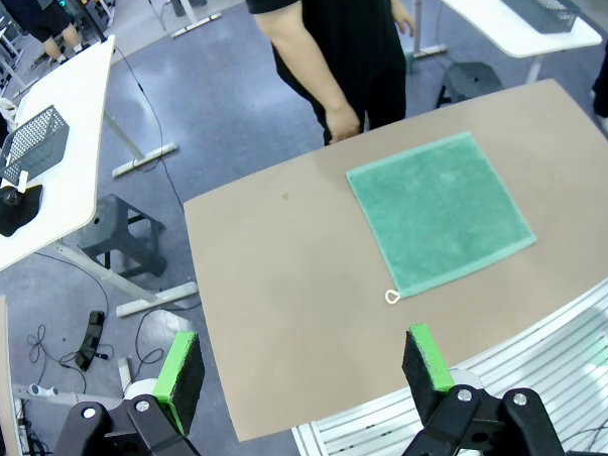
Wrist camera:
[INFO] estimated depth of point (535,14) (m): 1.00
[INFO] depth of point (353,140) (m): 0.92
[INFO] nearer the camera, point (243,451) or point (311,414): point (311,414)
